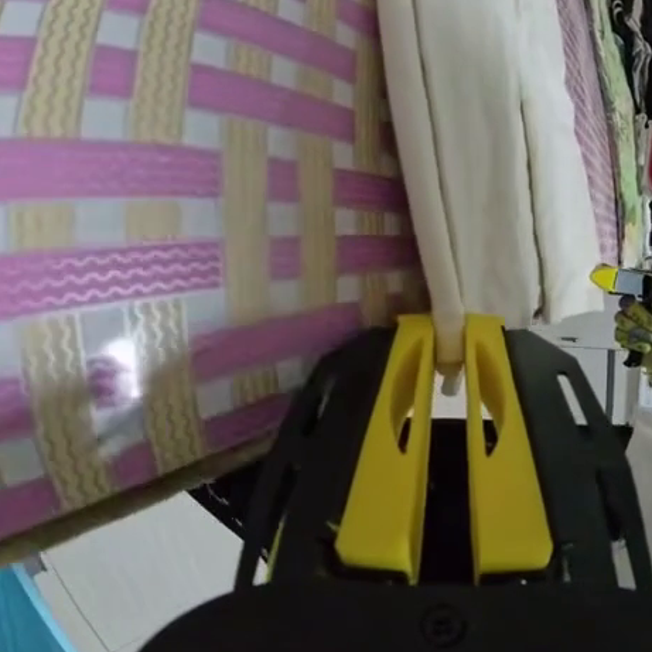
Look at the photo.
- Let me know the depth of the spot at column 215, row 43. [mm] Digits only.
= 105
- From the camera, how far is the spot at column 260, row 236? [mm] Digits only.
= 126
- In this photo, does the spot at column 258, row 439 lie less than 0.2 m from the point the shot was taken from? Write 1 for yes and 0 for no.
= 1
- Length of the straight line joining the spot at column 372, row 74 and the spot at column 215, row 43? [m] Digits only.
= 0.075
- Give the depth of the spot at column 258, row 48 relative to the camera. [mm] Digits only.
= 115
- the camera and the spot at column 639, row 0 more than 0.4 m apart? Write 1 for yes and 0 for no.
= 1
